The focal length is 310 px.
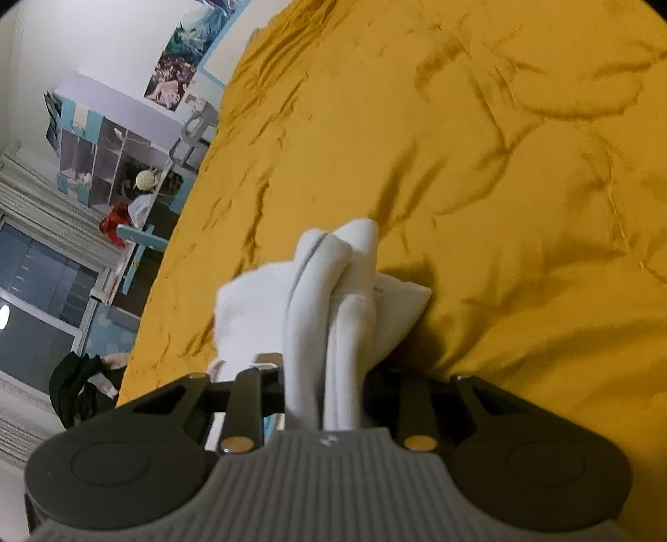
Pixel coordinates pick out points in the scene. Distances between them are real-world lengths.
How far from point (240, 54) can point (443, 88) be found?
1839 mm

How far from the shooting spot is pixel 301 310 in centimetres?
9.7

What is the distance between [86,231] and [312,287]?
3269mm

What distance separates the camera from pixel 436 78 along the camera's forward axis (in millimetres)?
231

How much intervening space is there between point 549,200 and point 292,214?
28.4 cm

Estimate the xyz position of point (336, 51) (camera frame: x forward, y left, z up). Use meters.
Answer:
(0.666, -0.004, 0.608)

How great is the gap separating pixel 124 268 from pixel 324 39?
7.034 ft

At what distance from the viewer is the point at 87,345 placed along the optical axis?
2.07 meters

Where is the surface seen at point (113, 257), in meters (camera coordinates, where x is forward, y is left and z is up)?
(2.430, 2.084, 0.239)

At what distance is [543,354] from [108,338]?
9.788 ft

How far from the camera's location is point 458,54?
220 mm

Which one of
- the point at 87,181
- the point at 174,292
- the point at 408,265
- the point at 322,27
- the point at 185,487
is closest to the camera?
the point at 185,487

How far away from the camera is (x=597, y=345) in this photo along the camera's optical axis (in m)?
0.08

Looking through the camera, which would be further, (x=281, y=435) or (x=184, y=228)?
(x=184, y=228)

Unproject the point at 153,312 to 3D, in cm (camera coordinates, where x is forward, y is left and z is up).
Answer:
(86.4, 56.4, -9.4)

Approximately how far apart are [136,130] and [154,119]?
0.16 metres

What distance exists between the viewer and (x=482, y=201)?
0.479 feet

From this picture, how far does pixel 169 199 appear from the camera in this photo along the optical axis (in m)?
2.06

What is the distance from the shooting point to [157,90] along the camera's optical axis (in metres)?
1.69

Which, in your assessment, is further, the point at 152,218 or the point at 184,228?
the point at 152,218

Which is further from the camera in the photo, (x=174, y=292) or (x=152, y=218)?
(x=152, y=218)

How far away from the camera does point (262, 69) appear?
1165mm

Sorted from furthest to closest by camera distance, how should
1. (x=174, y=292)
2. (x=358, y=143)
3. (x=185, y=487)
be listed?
(x=174, y=292) → (x=358, y=143) → (x=185, y=487)
